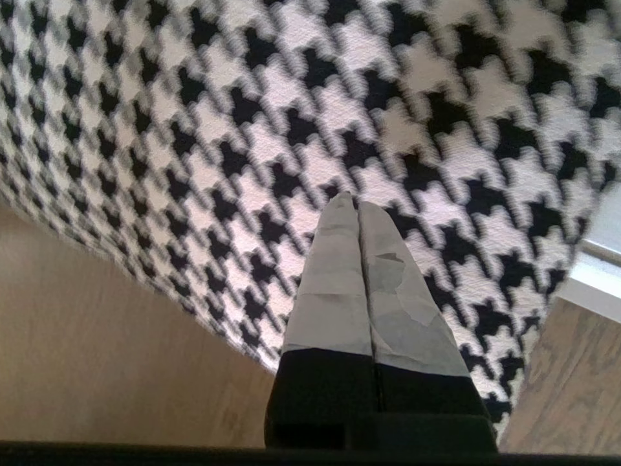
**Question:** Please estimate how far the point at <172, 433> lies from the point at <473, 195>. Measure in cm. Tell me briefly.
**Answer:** Approximately 42.4 cm.

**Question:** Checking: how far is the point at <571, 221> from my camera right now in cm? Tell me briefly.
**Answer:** Maybe 12.9 cm.

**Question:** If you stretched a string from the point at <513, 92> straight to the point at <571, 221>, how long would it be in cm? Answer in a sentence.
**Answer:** I get 4.5 cm.

